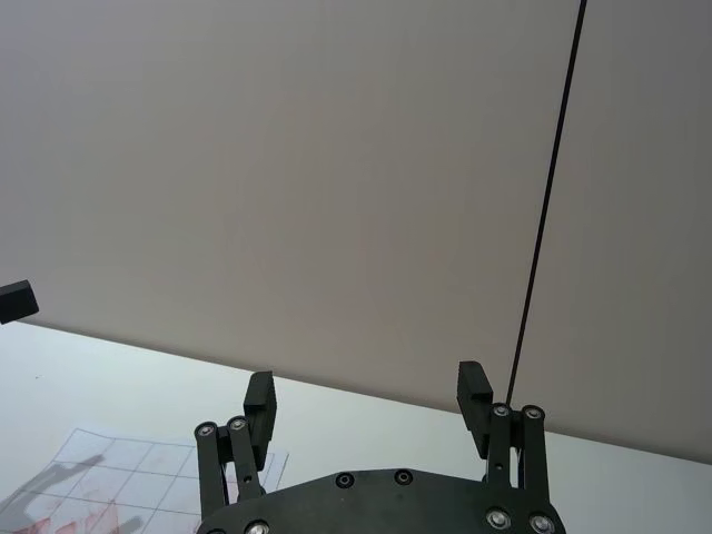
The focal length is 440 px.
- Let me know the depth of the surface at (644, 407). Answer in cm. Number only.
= 41.1
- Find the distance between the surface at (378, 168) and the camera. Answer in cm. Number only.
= 39.5
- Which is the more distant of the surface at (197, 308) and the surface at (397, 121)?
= surface at (197, 308)
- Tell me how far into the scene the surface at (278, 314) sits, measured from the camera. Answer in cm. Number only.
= 49.5
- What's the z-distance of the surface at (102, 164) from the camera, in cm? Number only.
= 48.4
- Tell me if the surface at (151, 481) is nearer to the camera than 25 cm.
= nope
